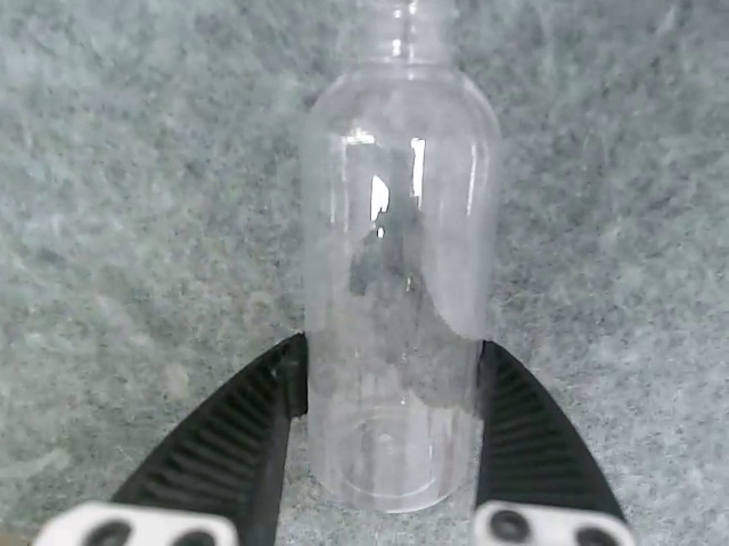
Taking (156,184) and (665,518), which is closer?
(156,184)

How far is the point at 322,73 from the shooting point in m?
0.122

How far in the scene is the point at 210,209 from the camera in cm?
13.2

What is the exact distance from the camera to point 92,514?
0.071m

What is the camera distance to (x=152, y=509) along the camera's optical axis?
0.075m

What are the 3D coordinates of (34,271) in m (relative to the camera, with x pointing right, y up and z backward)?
(-0.089, 0.001, -0.134)

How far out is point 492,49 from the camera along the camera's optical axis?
0.124 metres

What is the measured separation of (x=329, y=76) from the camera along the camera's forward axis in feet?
0.402

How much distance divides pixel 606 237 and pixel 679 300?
0.107 feet

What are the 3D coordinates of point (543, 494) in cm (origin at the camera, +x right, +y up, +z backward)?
(2.7, -3.5, -8.2)

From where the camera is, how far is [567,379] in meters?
0.159

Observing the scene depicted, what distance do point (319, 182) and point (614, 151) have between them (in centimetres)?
7.8

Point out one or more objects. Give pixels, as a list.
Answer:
- clear open-necked bottle (393, 273)

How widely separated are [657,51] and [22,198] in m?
0.161

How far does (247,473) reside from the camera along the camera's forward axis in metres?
0.088

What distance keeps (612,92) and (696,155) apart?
3.0cm

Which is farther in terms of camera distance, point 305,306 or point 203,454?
point 305,306

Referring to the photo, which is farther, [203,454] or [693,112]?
[693,112]
